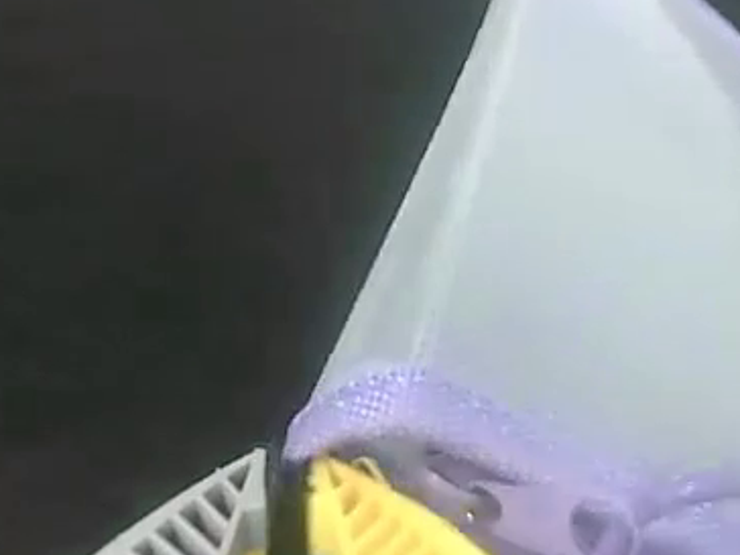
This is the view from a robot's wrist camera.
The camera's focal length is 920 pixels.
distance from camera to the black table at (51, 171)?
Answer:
Around 285 mm.
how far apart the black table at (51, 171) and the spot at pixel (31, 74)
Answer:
Around 49 mm.
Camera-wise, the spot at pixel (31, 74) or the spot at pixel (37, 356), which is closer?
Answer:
The spot at pixel (37, 356).
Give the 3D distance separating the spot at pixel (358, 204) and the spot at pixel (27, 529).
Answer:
Around 133 mm.
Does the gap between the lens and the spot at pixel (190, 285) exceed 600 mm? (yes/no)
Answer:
No.
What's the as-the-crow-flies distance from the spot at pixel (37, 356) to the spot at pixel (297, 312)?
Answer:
Around 69 mm.
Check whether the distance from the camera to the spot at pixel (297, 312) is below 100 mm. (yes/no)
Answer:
No.
